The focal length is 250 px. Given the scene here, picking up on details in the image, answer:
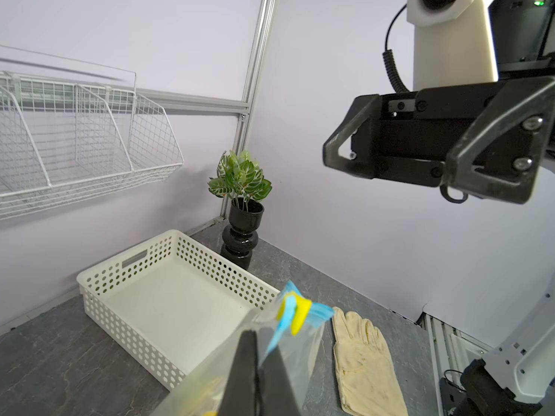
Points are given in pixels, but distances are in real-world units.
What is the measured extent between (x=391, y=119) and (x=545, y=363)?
1.450 feet

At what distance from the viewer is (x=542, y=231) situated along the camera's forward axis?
0.666m

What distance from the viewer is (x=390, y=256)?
0.798m

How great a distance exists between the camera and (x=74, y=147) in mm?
412

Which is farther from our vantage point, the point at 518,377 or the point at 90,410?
the point at 518,377

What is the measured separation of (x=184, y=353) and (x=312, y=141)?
635 mm

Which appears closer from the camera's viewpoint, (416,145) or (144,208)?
(416,145)

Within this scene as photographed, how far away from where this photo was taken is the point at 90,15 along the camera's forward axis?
36.6cm

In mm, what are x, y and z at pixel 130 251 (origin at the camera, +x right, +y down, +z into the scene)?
(-319, 89, 515)

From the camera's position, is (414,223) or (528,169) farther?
(414,223)

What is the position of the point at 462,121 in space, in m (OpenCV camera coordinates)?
(0.114, -0.051, 0.169)

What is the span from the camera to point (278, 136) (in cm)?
84.3

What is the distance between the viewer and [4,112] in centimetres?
30.4

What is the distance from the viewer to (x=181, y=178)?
0.706 m

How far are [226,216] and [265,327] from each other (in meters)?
0.914

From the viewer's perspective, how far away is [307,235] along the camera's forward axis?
877mm

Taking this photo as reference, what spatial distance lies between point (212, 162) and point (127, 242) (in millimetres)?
347
